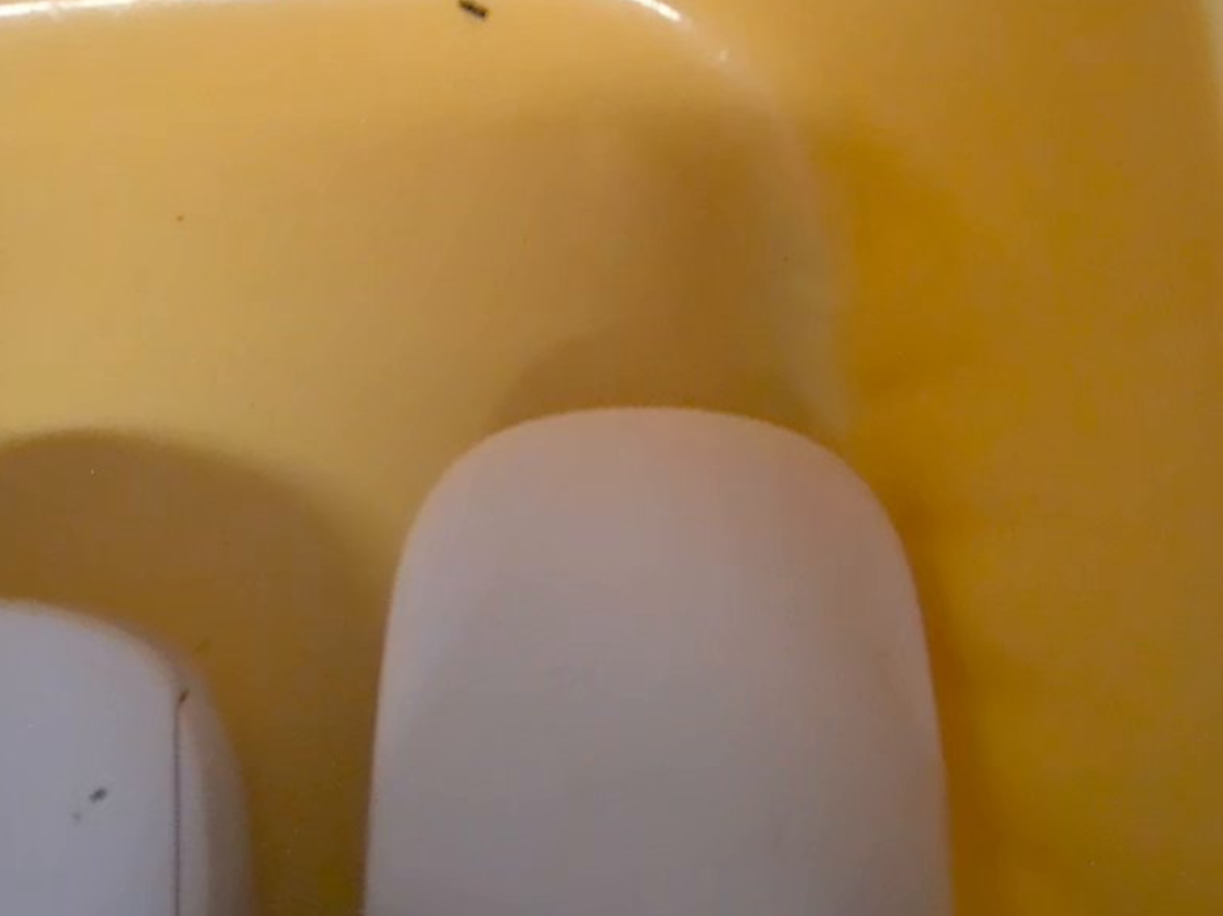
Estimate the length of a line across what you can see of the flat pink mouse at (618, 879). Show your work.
Actual span ≈ 5.5 cm
Endpoints: (366, 872), (949, 890)
Span in pixels = √((949 - 366)² + (890 - 872)²) = 583 px
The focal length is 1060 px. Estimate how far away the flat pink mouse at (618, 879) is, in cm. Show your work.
Depth = focal length × actual span / span in pixels = 1060 × 5.5 / 583 = 10.0 cm
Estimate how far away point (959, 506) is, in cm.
11.1
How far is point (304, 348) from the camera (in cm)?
12.3
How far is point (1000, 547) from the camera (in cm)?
10.5
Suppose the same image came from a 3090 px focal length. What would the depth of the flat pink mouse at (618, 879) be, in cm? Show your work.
Depth = focal length × actual span / span in pixels = 3090 × 5.5 / 583 = 29.2 cm
